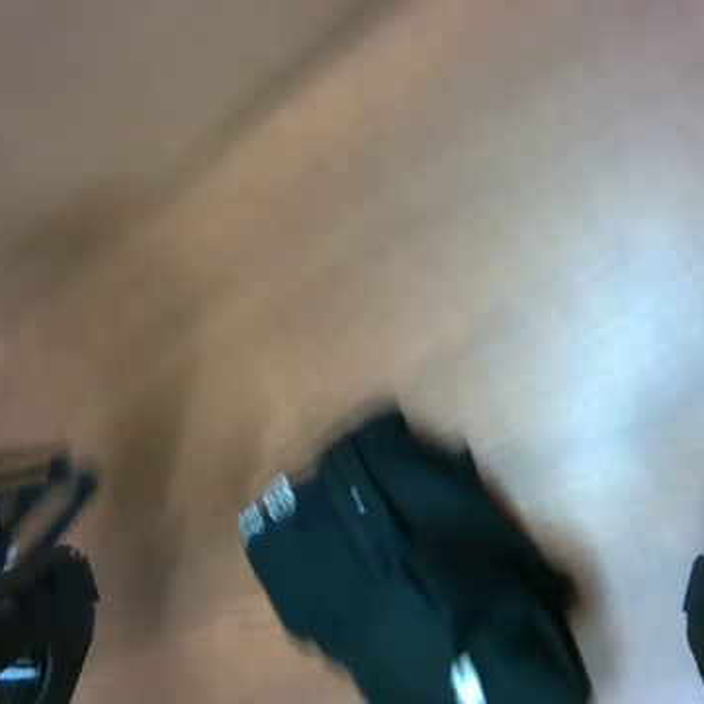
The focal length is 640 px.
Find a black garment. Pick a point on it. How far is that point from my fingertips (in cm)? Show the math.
Where the fingertips would meet: pixel (387, 582), depth ~ 9.5 cm
Black garment: pixel (409, 579), depth ~ 38.7 cm
Forward = object depth - fingertip depth = 38.7 - 9.5 = 29.2 cm
Right of the fingertips ~ 1.3 cm
Down from the fingertips ~ 10.6 cm
Distance = sqrt(forward**2 + right**2 + down**2) = sqrt(29.2**2 + 1.3**2 + 10.6**2) = 31.1 cm
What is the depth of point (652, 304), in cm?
40.3
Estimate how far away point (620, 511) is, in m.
0.406
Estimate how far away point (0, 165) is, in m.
0.476
